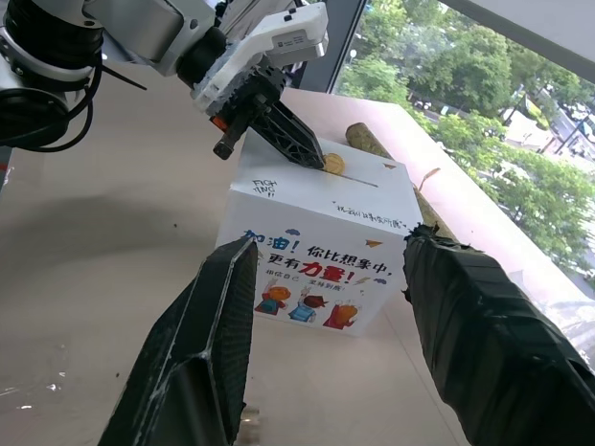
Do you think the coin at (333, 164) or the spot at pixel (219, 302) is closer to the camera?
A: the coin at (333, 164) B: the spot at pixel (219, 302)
B

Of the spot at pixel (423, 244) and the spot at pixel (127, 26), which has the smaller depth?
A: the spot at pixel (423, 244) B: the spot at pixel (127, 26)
A

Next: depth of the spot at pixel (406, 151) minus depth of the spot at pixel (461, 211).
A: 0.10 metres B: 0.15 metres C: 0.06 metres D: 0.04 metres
A

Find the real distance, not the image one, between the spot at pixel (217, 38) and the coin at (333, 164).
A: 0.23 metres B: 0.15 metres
B

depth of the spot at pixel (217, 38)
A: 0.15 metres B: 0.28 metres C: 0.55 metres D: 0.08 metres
B

